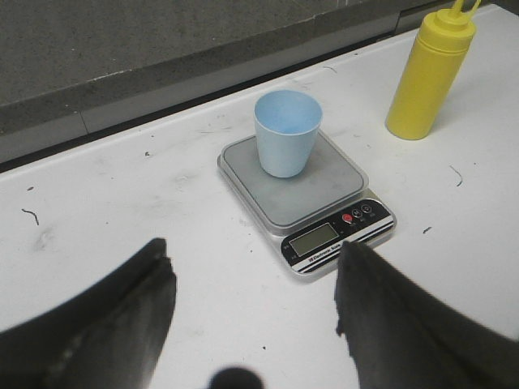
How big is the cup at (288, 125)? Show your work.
True size ~ 9.9 cm
Edges: (288, 90), (288, 177)
Size in the image = 177 - 90 = 87 px
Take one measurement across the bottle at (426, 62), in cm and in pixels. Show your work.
True size ~ 6.0 cm
Edges: (409, 55), (455, 75)
Size in the image = sqrt((455 - 409)**2 + (75 - 55)**2) = 50 px
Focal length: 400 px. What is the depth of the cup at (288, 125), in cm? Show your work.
Depth = focal length * true size / size in the image = 400 * 9.9 / 87 = 45.5 cm
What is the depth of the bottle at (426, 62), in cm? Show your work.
Depth = focal length * true size / size in the image = 400 * 6.0 / 50 = 48.0 cm
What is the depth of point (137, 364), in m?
0.09
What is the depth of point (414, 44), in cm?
50.1
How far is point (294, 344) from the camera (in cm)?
38.2
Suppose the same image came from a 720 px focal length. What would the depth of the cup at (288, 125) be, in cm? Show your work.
Depth = focal length * true size / size in the image = 720 * 9.9 / 87 = 81.9 cm
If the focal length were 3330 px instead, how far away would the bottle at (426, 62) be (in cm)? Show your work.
Depth = focal length * true size / size in the image = 3330 * 6.0 / 50 = 399.6 cm
